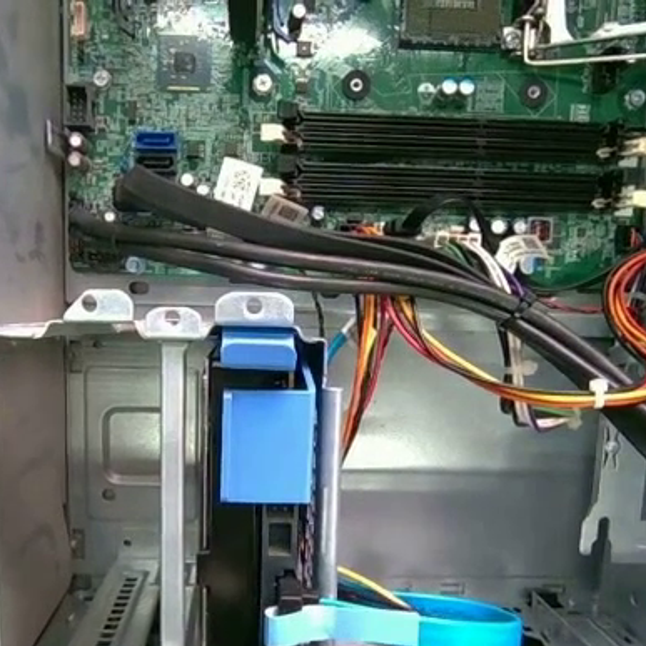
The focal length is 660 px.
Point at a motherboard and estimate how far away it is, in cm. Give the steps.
Location: (354, 112)
Edge pixels: (64, 84), (637, 156)
Span in pixels = sqrt((637 - 64)^2 + (156 - 84)^2) = 578 px
Physical span ≈ 23.3 cm
Distance = focal length * physical span / span in pixels = 660 * 23.3 / 578 = 26.6 cm
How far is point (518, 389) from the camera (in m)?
0.214
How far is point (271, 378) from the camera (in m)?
0.151
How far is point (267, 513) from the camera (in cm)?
15.8
